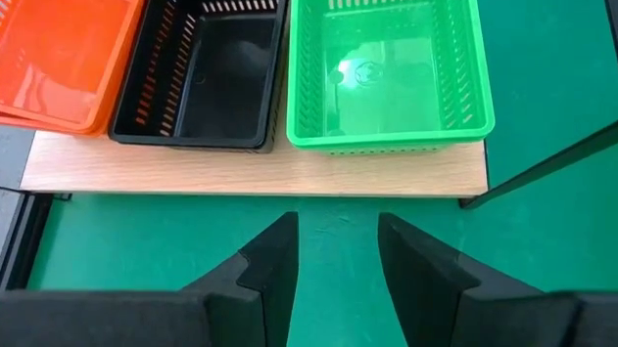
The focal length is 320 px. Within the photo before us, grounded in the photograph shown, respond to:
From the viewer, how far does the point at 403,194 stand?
0.750 ft

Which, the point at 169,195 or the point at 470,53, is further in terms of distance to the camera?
the point at 169,195

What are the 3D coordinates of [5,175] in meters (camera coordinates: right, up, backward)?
(-0.324, -0.002, -0.337)

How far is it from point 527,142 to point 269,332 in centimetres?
27.7

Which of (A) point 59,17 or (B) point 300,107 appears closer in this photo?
(B) point 300,107

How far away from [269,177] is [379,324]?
0.142 meters

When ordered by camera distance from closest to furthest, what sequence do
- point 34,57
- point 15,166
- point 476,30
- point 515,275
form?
point 476,30
point 515,275
point 34,57
point 15,166

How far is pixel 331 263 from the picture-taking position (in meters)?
0.263

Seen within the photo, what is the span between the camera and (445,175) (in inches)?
8.89

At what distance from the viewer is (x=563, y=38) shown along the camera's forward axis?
27.9 centimetres

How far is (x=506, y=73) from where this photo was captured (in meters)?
0.280

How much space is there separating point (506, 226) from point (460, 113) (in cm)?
11.0

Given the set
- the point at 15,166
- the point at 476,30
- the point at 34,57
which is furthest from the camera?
the point at 15,166

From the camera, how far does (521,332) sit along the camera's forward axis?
0.043m

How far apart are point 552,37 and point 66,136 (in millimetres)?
458

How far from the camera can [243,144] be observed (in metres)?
0.195

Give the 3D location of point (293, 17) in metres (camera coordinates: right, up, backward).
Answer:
(-0.010, 0.103, -0.208)

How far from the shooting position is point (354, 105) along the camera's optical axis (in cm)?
24.5

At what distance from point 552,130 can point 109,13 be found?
409 millimetres

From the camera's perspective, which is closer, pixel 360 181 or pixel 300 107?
pixel 300 107

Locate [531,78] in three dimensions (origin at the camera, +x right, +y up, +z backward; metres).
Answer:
(0.194, 0.083, -0.274)

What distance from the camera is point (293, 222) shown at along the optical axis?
0.319 feet

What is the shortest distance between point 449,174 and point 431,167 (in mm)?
13
